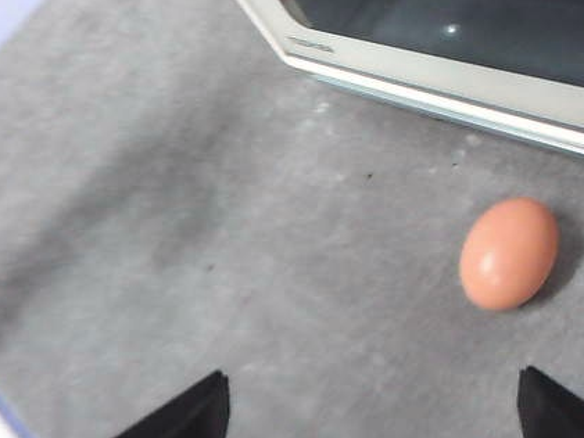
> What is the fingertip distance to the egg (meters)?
0.181 m
